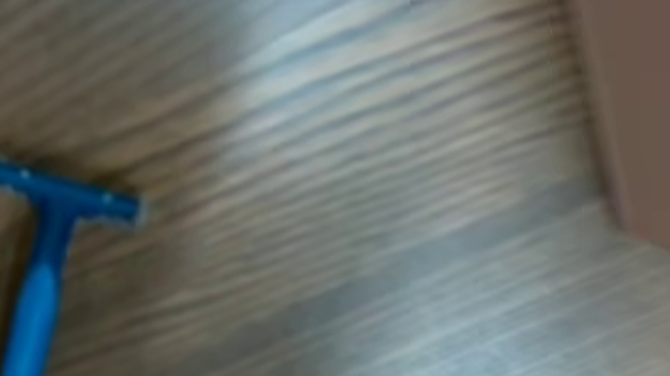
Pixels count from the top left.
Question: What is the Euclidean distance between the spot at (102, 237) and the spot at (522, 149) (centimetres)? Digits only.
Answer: 12.9

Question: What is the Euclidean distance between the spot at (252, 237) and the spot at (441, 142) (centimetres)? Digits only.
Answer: 6.3

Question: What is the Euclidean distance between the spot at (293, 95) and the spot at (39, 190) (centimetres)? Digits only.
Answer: 7.6

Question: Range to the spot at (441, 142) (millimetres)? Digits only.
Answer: 215

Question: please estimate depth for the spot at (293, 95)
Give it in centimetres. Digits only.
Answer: 20.4

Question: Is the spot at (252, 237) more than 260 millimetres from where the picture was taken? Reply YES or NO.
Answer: NO

